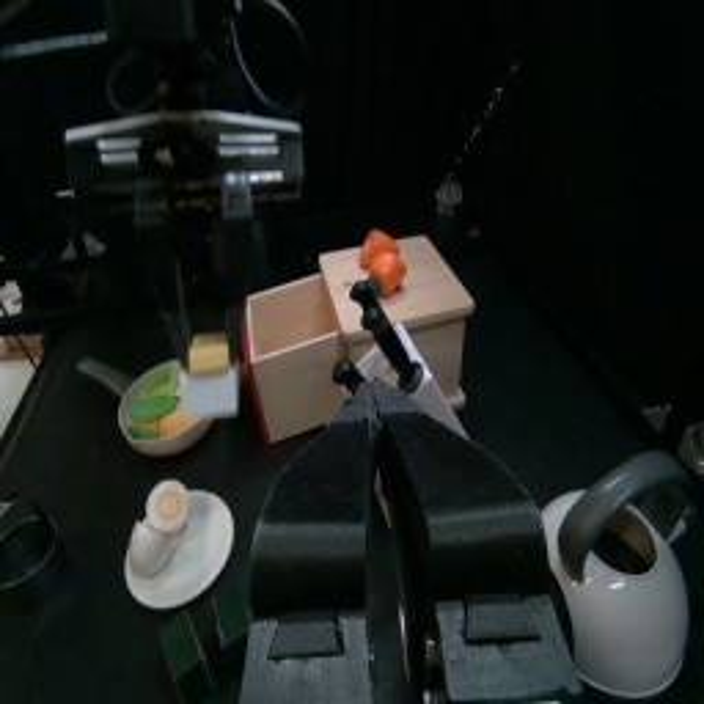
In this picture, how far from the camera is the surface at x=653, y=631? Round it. ~13 inches
